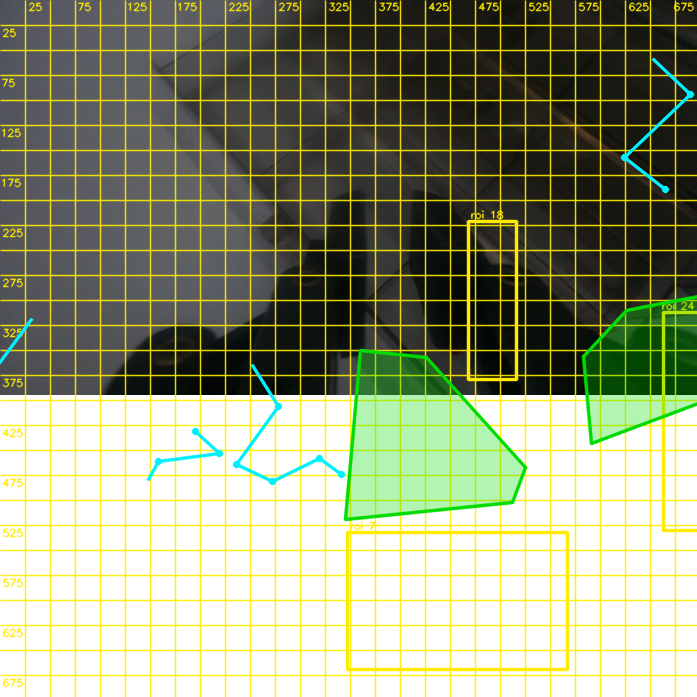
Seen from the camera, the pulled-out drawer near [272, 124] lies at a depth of eight inches.
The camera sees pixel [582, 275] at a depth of six inches.
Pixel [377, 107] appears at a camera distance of eight inches.
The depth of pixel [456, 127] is eight inches.
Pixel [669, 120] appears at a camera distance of four inches.
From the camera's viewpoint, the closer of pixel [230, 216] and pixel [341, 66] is pixel [230, 216].
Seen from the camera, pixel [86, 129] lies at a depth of eight inches.
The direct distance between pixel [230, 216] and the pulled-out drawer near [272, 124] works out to two inches.
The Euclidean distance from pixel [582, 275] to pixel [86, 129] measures ten inches.
